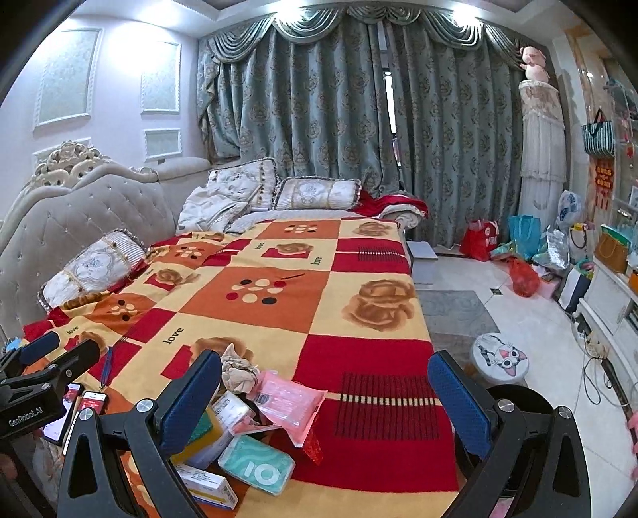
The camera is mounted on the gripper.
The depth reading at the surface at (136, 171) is 1232 mm.
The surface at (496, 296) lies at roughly 1361 mm from the camera.
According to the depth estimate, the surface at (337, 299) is 552 mm from the camera.
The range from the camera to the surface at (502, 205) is 1783 mm.
